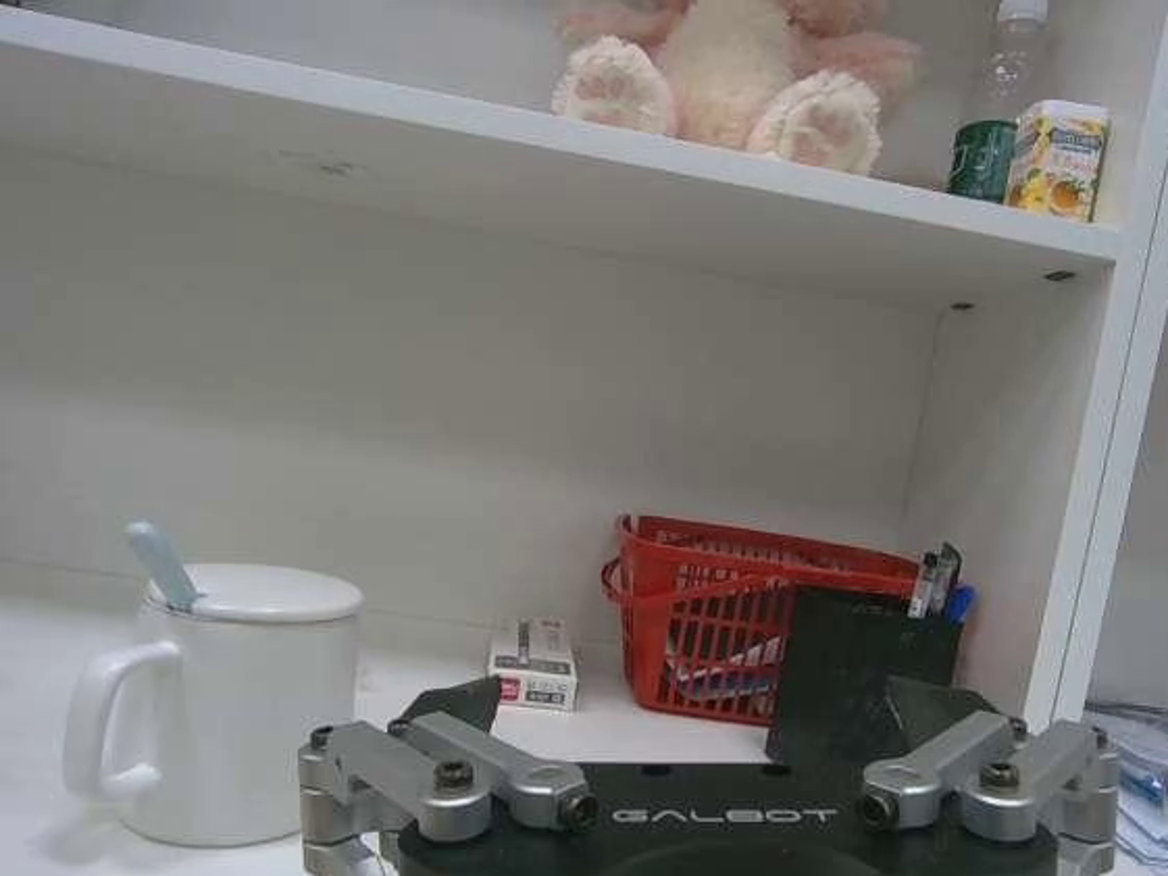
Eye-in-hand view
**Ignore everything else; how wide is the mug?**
4.1 inches

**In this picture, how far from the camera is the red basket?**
20.5 inches

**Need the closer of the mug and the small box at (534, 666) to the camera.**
the mug

